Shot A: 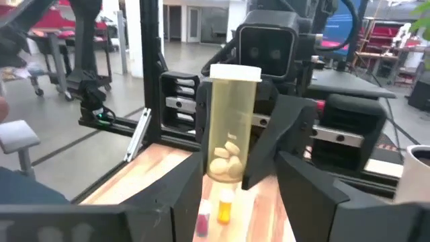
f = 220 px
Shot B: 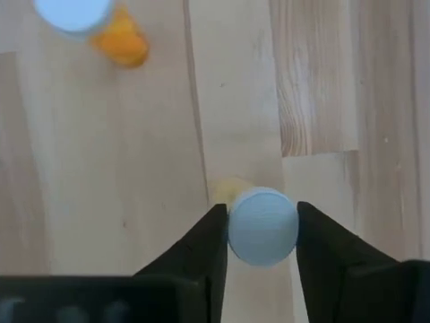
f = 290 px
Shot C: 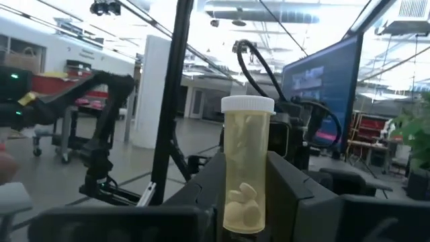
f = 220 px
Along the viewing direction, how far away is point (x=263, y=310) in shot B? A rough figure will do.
0.17 metres
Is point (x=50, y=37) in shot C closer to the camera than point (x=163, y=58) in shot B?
No
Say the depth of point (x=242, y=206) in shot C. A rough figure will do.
0.10 metres
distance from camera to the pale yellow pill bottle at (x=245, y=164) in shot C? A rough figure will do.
0.10 metres
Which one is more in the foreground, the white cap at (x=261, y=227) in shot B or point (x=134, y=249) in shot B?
The white cap at (x=261, y=227) in shot B
